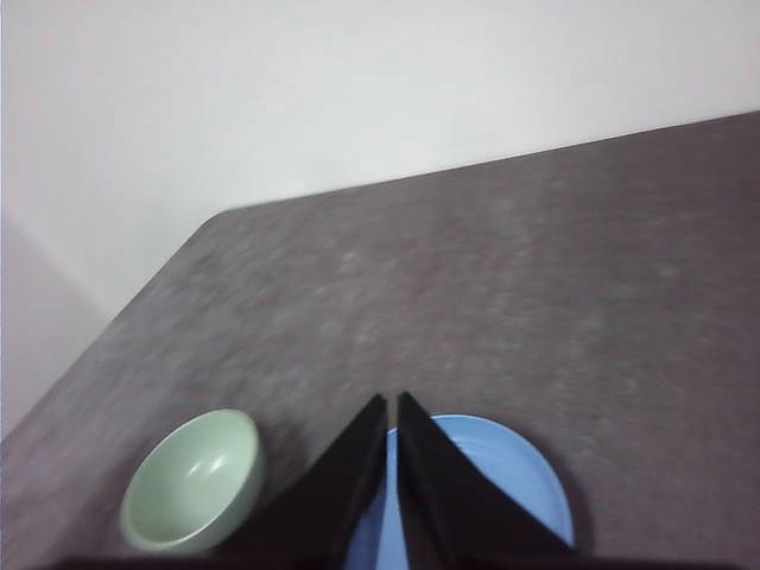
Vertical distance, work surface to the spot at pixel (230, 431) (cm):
4
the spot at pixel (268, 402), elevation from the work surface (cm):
0
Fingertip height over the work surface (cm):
30
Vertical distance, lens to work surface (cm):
39
